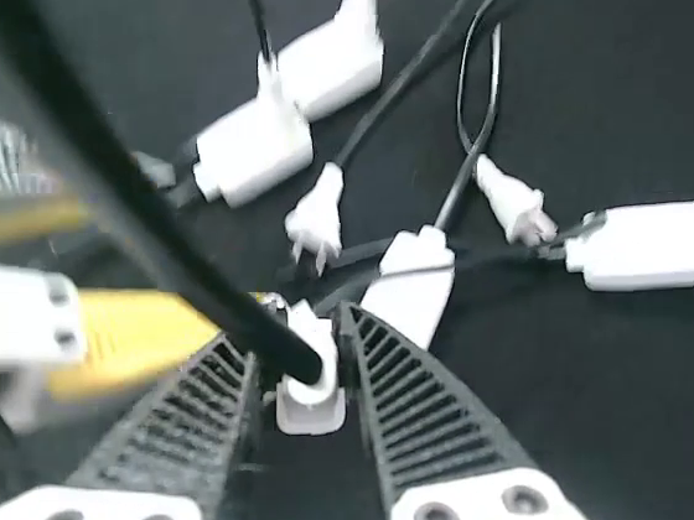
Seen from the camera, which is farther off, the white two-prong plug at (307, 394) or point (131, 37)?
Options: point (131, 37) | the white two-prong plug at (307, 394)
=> point (131, 37)
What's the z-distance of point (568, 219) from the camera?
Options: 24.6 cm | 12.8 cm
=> 24.6 cm
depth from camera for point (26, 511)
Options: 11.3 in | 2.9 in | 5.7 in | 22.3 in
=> 2.9 in
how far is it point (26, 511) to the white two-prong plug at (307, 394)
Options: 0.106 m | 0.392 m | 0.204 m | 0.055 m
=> 0.055 m
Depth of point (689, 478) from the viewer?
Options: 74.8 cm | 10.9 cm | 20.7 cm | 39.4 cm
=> 20.7 cm
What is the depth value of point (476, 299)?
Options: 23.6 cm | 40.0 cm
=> 23.6 cm
